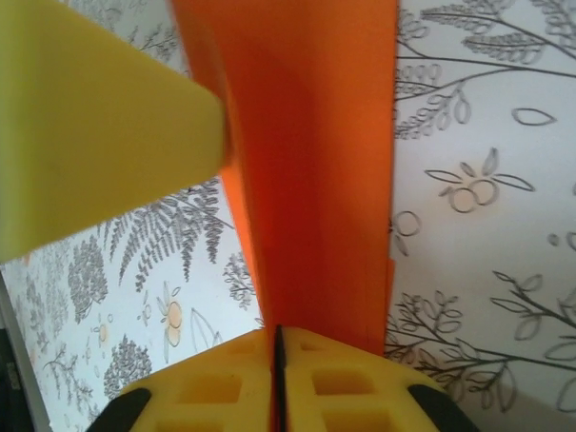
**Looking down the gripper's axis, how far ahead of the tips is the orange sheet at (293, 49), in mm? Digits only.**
46

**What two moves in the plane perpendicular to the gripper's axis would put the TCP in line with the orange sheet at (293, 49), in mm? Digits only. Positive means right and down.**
5, -67

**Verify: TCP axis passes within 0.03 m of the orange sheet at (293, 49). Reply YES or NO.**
NO

